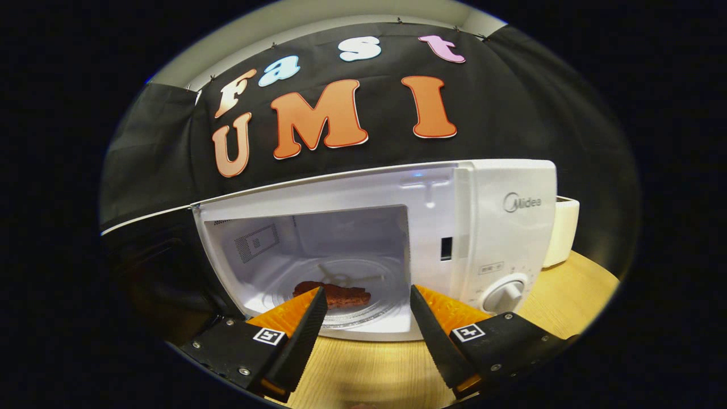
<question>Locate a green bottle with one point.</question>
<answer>not in this picture</answer>
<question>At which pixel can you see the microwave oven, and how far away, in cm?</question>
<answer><454, 227>, 11.4cm</answer>
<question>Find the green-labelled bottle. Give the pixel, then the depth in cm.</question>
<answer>not in this picture</answer>
